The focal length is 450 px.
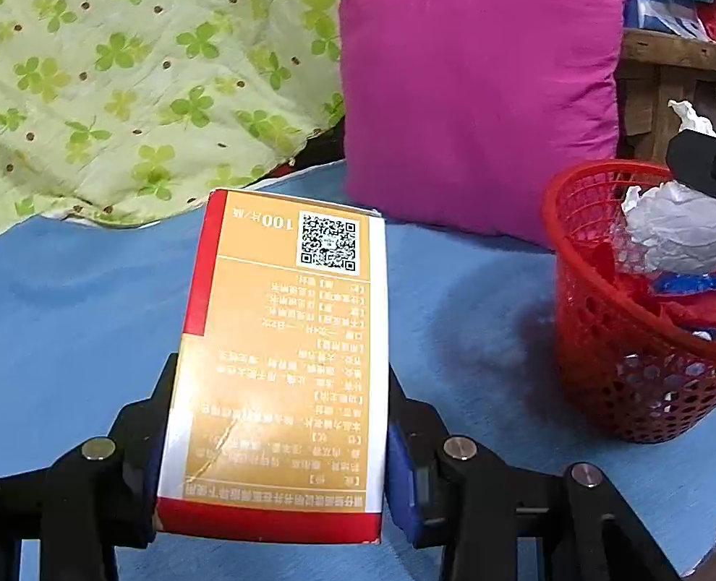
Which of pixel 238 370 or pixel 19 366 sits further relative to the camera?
pixel 19 366

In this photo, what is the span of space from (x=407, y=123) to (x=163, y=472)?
0.48 metres

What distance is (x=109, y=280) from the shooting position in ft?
1.81

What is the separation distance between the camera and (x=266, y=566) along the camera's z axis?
0.24 m

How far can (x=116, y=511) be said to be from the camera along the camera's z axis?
6.1 cm

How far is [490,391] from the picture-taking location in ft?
1.13

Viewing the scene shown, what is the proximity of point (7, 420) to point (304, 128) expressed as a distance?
79.8cm

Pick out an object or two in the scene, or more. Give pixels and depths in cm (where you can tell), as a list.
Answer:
- basket [657, 376]
- blue cloth [71, 333]: 46.4 cm
- wad [686, 225]
- magenta pillow [482, 73]: 40.5 cm

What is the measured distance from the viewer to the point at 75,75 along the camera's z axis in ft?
2.50

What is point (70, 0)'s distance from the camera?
69.1cm

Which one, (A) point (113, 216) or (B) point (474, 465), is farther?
(A) point (113, 216)

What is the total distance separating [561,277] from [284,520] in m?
0.28

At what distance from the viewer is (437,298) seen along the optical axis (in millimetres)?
451

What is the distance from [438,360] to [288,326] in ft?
1.00

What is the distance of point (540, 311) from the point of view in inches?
16.32

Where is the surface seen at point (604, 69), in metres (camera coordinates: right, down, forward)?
(0.256, -0.205, 0.350)

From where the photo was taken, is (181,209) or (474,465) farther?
(181,209)

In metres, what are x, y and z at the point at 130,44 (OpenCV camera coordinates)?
(-0.499, -0.562, 0.798)
